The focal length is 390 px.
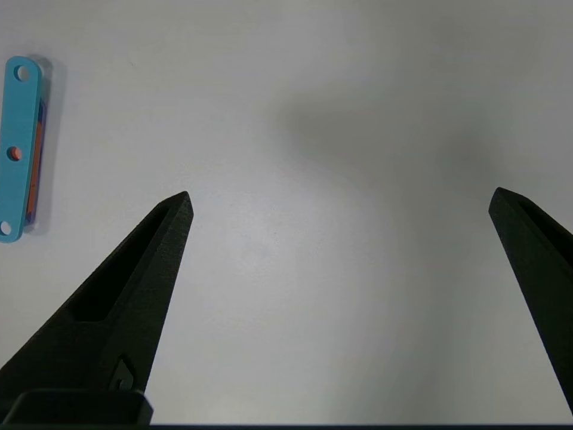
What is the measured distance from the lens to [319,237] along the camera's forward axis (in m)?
0.27

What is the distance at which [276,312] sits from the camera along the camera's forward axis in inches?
10.88

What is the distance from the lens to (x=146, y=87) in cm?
25.6

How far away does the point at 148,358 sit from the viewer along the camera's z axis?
90 mm

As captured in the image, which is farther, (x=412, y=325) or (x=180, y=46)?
(x=412, y=325)

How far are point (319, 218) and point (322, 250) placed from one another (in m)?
0.02

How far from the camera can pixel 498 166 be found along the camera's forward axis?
0.25 meters

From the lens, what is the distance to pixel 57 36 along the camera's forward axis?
0.834ft

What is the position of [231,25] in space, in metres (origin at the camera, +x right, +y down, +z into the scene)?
(-0.034, -0.118, 0.247)

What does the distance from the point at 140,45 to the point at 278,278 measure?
0.17 m

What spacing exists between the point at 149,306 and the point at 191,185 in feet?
0.60

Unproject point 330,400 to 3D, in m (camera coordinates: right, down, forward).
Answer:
(0.033, 0.138, 0.286)

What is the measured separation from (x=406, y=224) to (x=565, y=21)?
161mm

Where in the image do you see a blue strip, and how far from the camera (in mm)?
(15, 150), 263 mm

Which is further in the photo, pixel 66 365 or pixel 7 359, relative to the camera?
pixel 7 359

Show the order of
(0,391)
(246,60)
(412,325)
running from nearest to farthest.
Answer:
(0,391), (246,60), (412,325)

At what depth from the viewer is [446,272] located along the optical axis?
26.4cm

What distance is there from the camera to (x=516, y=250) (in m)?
0.11
